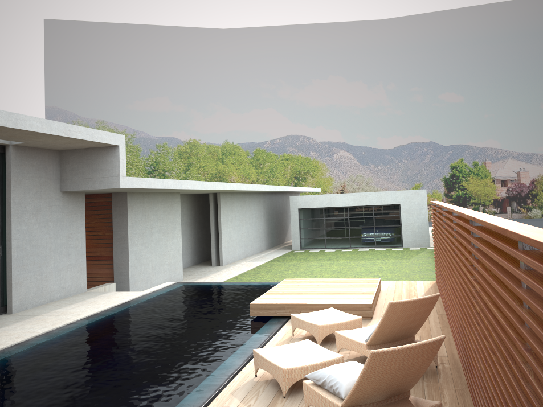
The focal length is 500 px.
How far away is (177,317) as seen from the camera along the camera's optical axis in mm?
8895

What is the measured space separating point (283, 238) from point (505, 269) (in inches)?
1094

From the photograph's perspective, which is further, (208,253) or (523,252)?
(208,253)

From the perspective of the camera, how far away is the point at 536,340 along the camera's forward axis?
2087mm

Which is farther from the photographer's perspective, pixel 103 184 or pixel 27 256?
pixel 103 184

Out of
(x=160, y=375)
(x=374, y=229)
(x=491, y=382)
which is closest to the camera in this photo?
(x=491, y=382)

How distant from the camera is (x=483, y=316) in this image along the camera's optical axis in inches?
140

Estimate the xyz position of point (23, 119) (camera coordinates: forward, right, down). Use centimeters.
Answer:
(816, -404, -137)

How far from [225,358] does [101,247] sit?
9.06 meters

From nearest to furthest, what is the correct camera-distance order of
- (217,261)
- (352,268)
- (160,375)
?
(160,375), (352,268), (217,261)

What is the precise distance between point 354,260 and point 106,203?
10.3 m

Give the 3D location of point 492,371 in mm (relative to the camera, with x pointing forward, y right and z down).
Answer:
(3458, 1479, 1127)

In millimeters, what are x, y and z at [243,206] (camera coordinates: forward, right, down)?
(23447, -1317, 149)

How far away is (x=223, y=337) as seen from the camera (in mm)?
7431

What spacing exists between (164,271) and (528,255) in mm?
14625

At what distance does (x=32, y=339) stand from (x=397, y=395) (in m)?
5.92

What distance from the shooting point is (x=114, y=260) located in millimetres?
14044

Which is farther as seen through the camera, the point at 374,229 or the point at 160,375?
the point at 374,229

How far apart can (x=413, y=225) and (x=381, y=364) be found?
70.7 feet

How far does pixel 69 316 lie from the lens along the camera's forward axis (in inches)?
370

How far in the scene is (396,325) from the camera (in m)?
5.59

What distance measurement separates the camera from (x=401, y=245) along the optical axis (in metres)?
24.8

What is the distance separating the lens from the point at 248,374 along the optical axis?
5.82 metres
